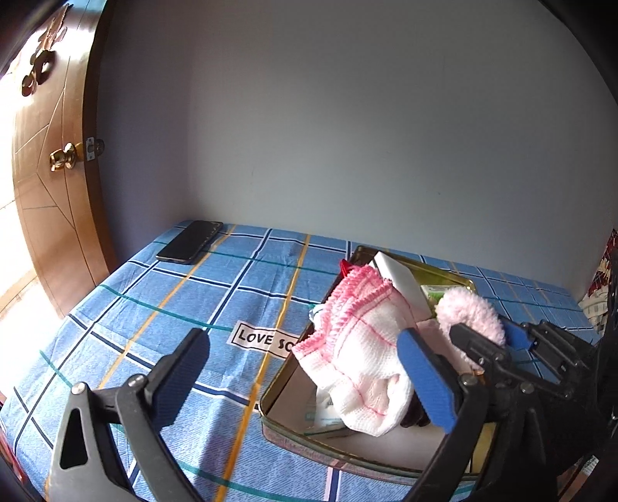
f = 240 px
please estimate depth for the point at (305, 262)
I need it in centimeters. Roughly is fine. I'd estimate 39 cm.
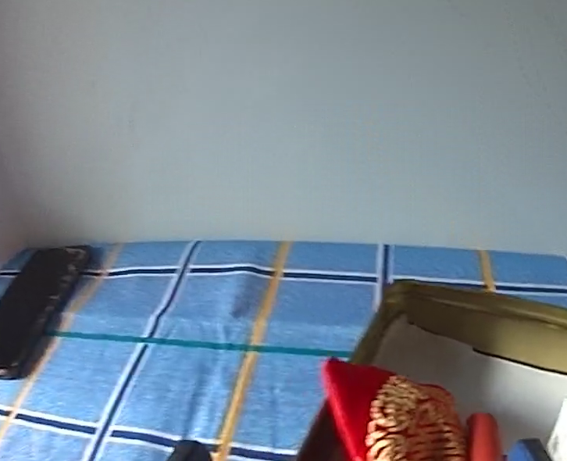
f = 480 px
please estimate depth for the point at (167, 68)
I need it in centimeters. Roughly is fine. I'd estimate 34 cm.
